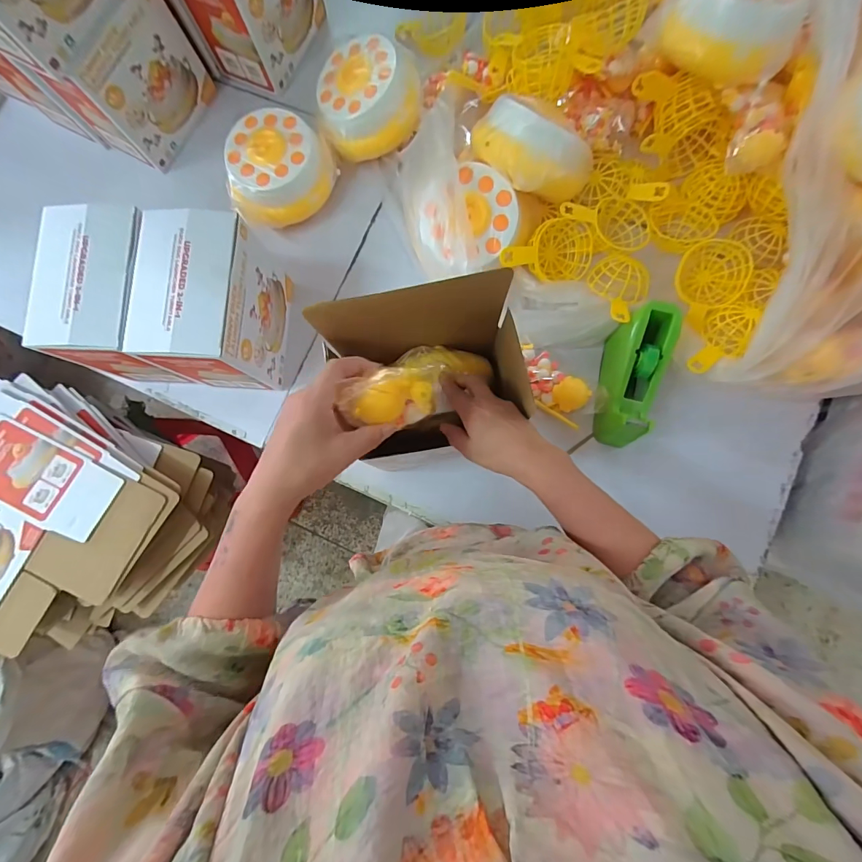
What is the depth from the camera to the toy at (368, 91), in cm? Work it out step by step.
Edges: (369, 34), (368, 160)
True span across the line of sight ≈ 20.6 cm
Apparent span = √((369 - 368)² + (160 - 34)²) = 126 px
Focal length ≈ 410 px
Distance from the camera = focal length · true span / apparent span = 410 · 20.6 / 126 = 67.0 cm
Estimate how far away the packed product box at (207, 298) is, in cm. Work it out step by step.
Edges: (207, 210), (207, 384)
True span across the line of sight ≈ 25.9 cm
Apparent span = 384 - 210 = 174 px
Distance from the camera = focal length · true span / apparent span = 410 · 25.9 / 174 = 61.0 cm
